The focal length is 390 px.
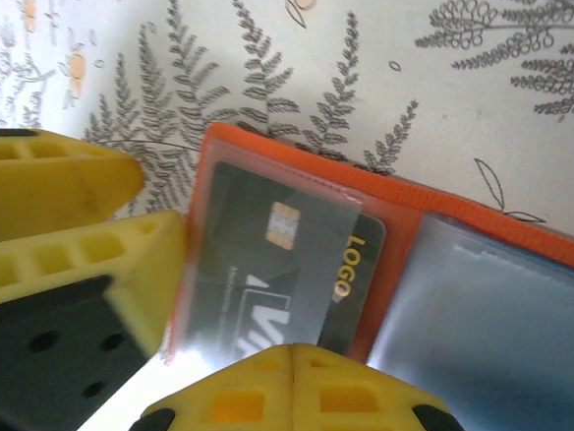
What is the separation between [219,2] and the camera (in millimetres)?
121

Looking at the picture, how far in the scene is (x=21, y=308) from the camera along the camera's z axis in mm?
78

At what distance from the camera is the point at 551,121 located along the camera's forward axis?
7.4cm

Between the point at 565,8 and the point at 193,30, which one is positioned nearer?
the point at 565,8

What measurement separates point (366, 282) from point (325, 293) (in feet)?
0.036

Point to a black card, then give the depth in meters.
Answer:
(275, 267), 0.104 meters

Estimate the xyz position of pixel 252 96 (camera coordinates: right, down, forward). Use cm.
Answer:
(-1.1, -3.6, 11.7)

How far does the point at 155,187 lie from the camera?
15.0 centimetres

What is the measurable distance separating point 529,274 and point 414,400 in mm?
33

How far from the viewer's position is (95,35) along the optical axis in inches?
6.48

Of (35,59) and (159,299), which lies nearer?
(159,299)

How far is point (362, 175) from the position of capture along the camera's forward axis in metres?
0.091

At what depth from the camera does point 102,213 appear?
0.144 meters

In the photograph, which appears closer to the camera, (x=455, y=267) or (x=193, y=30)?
(x=455, y=267)

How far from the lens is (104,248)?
10.3 centimetres

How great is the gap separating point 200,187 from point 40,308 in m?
0.055

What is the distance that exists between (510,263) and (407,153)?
33mm

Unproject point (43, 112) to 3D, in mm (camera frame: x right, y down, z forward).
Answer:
(-129, -54, 201)
